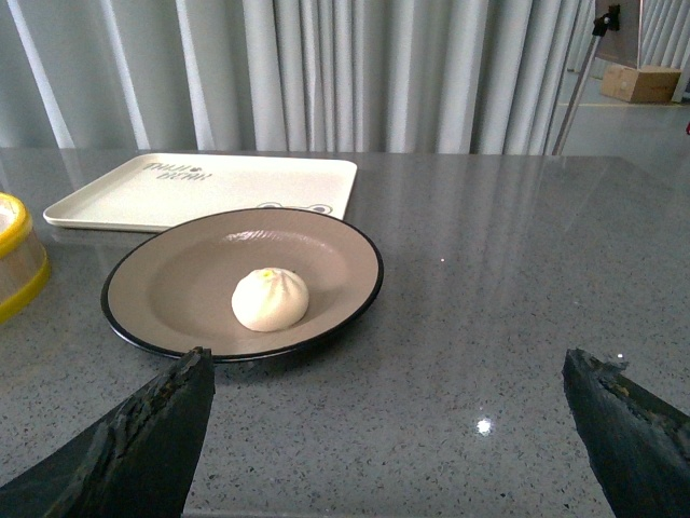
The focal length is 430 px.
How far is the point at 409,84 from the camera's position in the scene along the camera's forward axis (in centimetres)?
72.8

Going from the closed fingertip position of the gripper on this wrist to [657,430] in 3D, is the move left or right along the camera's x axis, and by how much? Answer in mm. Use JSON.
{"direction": "right", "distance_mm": 45}

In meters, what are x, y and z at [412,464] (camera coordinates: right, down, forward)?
(0.040, 0.118, 0.253)

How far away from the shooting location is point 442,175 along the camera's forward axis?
2.237 ft

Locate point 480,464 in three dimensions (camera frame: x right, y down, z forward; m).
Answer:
(0.080, 0.119, 0.253)

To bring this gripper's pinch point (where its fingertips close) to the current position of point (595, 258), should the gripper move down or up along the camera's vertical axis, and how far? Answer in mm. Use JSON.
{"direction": "up", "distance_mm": 29}

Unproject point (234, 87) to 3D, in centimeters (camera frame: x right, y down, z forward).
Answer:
(-19.7, -31.3, 75.8)

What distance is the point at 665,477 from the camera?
0.071 metres

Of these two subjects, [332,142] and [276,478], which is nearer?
[276,478]

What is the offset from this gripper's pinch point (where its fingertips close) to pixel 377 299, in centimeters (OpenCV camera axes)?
(2.2, 1.0, 29.5)

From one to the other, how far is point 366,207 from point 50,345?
0.379m

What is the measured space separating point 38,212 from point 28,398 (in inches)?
14.18

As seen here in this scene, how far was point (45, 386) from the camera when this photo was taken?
0.992 feet

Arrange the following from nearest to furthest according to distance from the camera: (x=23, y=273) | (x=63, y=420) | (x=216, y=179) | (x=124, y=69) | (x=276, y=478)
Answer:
(x=276, y=478) < (x=63, y=420) < (x=23, y=273) < (x=216, y=179) < (x=124, y=69)

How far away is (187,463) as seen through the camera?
0.284 feet

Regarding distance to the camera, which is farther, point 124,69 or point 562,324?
point 124,69

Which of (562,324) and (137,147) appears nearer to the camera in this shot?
(562,324)

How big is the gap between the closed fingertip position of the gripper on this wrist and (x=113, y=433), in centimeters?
5.5

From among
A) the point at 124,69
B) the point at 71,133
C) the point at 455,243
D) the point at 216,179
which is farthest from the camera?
the point at 71,133

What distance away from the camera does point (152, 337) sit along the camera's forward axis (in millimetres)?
285

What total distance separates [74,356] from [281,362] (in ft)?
0.529

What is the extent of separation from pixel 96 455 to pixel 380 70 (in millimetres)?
770

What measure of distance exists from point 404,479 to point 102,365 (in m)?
0.235

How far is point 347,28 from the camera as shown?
67.4cm

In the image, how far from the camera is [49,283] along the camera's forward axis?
415 millimetres

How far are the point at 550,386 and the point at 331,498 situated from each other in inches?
6.85

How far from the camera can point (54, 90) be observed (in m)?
0.738
